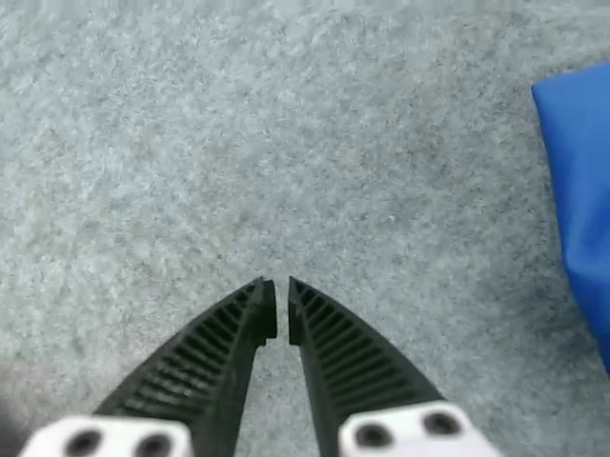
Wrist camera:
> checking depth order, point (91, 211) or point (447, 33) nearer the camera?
point (447, 33)
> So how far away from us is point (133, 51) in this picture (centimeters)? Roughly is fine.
27
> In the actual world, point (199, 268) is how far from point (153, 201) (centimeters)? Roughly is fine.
5
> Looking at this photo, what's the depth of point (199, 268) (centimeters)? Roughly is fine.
24
